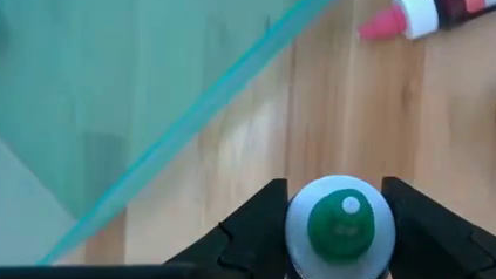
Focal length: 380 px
- Is the green cap at (341, 216) narrow enough for a 3 centimeters grip? (Y/N)
= Y
- In this wrist photo, which way must the green cap at (341, 216) be shifted sideways to sit at the horizontal centre?
= left
